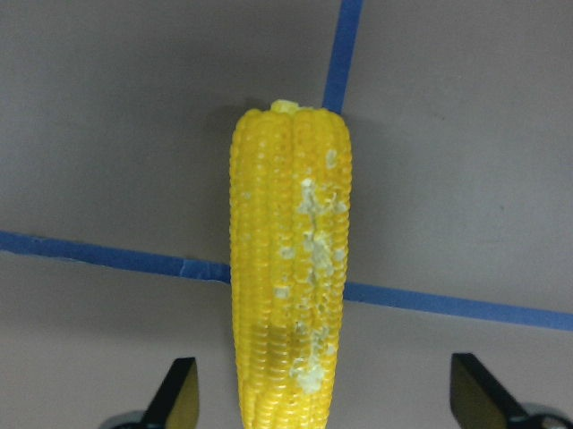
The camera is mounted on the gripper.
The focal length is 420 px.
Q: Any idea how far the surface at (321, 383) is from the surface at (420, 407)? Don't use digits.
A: Three inches
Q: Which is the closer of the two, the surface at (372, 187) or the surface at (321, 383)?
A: The surface at (321, 383)
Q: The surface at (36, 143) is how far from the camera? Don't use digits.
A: Seven inches
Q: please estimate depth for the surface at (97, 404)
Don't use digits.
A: Eight inches
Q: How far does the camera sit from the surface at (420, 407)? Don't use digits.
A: Nine inches
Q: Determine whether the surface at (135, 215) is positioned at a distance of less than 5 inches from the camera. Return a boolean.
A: False
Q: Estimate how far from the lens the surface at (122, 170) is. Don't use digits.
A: Eight inches
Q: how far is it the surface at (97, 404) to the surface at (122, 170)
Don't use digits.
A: Five inches
